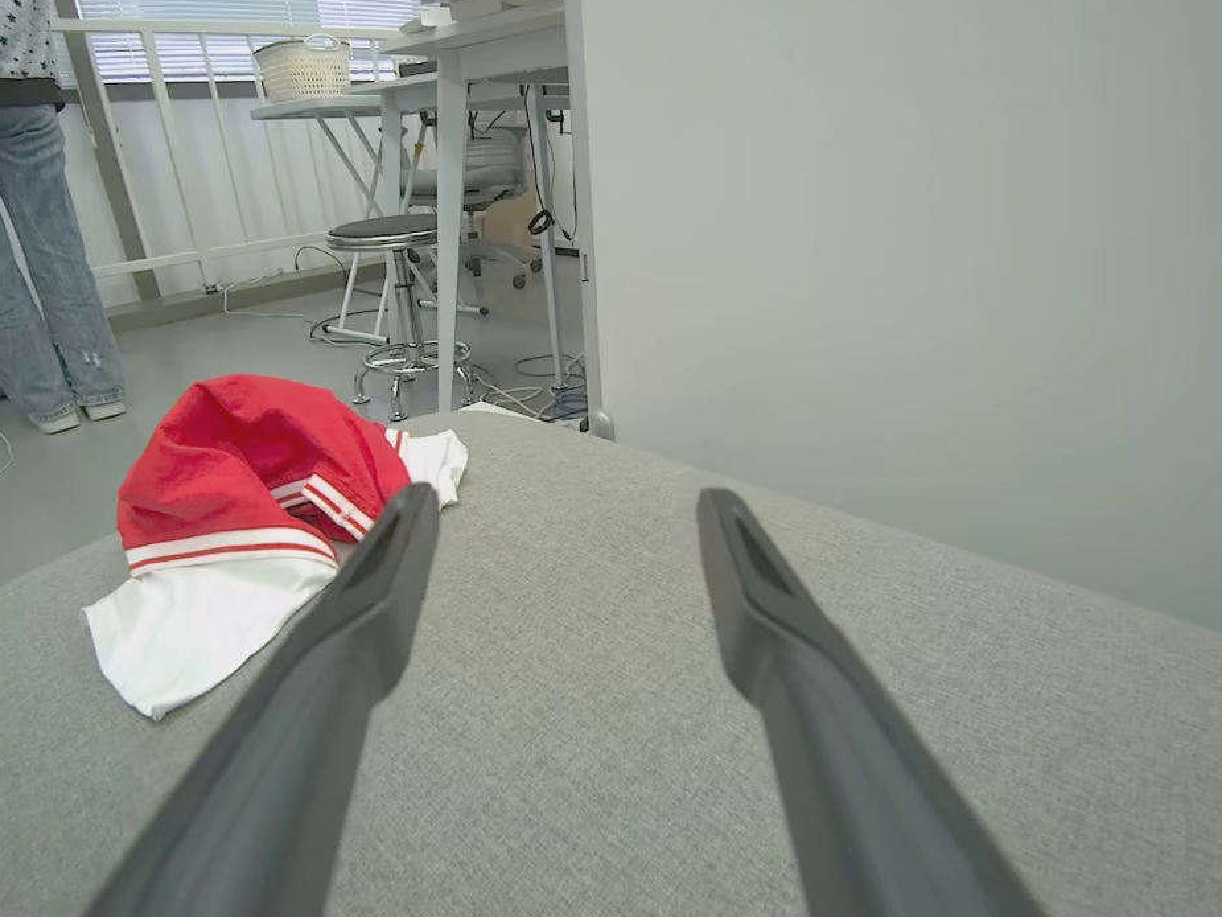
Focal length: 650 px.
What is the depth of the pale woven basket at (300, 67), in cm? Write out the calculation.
Physical size: about 28.0 cm
Edge pixels: (259, 72), (349, 62)
Size in the image = sqrt((349 - 259)^2 + (72 - 62)^2) = 91 px
Depth = focal length * physical size / size in the image = 650 * 28.0 / 91 = 200.0 cm
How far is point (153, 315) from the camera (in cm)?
281.5
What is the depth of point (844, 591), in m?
0.337
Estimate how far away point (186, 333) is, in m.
2.743
